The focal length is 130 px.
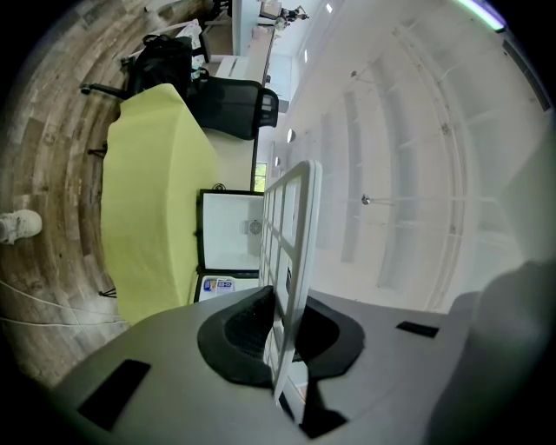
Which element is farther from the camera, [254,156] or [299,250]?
[254,156]

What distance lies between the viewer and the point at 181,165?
400mm

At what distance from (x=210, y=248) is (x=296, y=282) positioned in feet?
2.234

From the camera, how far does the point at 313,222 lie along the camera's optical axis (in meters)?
0.069

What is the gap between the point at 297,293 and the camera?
7.2cm

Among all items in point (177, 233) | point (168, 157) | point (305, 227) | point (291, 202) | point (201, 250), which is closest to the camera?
point (305, 227)

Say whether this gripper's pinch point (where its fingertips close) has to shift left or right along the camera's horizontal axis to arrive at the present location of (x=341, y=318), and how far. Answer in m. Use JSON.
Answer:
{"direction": "right", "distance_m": 0.025}

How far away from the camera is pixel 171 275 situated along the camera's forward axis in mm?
376

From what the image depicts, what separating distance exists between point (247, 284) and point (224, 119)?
1031mm

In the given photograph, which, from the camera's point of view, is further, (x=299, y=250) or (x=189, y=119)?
(x=189, y=119)

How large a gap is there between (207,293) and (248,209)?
0.443 meters

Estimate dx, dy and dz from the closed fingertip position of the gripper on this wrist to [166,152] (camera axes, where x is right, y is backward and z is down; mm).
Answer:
(-376, -210, -280)

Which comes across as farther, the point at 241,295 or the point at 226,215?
the point at 226,215

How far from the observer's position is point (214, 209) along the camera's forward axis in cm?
60.4

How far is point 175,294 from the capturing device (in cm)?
38.5

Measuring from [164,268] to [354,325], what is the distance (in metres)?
0.559

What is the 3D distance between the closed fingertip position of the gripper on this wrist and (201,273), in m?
0.631

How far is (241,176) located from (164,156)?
63.6 centimetres

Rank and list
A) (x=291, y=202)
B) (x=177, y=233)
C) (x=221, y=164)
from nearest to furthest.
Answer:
(x=291, y=202) < (x=177, y=233) < (x=221, y=164)

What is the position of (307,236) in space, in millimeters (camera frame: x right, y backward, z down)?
(15, -69, 8)

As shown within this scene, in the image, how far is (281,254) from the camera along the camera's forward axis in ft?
0.336

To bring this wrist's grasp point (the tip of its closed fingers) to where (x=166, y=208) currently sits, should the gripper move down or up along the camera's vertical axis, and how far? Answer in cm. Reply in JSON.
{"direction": "up", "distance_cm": 9.7}

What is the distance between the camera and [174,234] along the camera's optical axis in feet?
1.301

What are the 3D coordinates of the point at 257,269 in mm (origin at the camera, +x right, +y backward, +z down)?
(-110, -650, 251)

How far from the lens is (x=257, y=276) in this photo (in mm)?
600

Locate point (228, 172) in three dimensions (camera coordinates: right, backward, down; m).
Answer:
(-0.377, -0.903, -0.365)

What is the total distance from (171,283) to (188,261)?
0.432 ft
